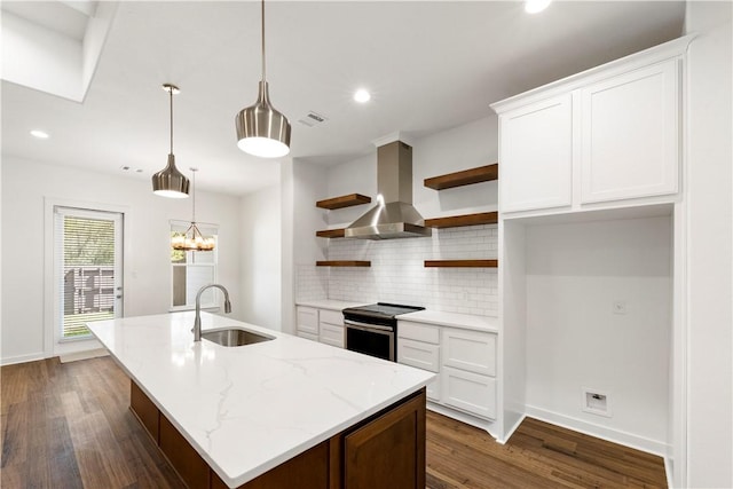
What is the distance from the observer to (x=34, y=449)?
2301 millimetres

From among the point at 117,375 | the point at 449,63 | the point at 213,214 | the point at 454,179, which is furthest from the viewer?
the point at 213,214

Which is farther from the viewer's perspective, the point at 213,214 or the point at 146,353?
the point at 213,214

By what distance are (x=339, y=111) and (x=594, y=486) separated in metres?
3.37

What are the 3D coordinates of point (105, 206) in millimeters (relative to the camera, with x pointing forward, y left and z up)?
(4867, 4019, 583)

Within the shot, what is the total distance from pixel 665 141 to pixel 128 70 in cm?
352

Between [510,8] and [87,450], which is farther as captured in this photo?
[87,450]

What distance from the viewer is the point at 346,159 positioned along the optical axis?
4.35 meters

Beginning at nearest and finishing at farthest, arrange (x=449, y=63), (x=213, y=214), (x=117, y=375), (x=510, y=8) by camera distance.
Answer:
(x=510, y=8), (x=449, y=63), (x=117, y=375), (x=213, y=214)

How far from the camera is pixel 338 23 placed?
1.87 meters

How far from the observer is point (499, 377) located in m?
2.43

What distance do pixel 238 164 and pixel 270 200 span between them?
1.33 meters

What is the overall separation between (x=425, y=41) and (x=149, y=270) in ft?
17.8

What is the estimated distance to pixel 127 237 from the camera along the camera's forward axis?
504 cm

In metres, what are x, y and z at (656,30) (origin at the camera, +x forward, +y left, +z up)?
(1.90, -1.75, 1.29)

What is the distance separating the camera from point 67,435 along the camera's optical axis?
248 cm

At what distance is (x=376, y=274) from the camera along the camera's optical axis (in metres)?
4.04

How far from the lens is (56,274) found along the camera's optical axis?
14.6 ft

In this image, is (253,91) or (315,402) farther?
(253,91)

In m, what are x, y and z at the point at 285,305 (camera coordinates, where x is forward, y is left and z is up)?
(4.15, 1.06, -0.80)

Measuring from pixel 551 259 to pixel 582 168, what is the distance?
93 centimetres

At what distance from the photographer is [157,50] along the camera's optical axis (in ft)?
6.88

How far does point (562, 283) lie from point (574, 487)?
1.42 metres
